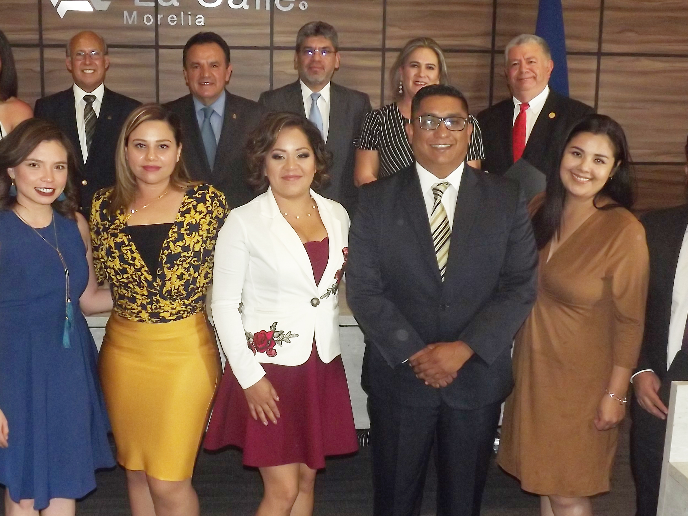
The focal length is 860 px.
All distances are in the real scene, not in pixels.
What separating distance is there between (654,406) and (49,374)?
1884 mm

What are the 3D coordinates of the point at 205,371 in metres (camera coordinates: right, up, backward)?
(-0.44, -0.36, -2.70)

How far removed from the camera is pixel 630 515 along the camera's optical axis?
3599 mm

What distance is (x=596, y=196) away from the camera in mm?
2828

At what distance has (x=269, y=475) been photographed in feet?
8.99

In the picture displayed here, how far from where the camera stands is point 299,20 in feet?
19.1

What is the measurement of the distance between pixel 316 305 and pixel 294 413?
350mm

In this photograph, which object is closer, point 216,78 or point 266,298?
point 266,298

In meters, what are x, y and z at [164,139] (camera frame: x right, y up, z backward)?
(-0.55, 0.36, -2.58)

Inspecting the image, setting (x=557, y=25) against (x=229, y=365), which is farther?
(x=557, y=25)

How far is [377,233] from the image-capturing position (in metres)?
2.71

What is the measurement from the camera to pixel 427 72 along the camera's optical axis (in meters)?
3.94

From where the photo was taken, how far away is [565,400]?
2.87 m

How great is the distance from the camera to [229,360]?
262cm

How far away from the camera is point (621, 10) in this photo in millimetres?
6202

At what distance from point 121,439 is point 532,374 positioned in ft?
4.45

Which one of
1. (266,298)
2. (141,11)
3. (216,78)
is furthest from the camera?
(141,11)

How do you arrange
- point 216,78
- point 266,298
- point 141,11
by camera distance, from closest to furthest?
point 266,298
point 216,78
point 141,11

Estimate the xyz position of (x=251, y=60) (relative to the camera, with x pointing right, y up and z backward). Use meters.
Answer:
(-0.64, 1.35, -5.85)

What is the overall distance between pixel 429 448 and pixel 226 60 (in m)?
2.22

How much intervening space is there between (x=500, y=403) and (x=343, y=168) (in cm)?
192

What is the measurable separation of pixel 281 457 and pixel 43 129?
125 centimetres
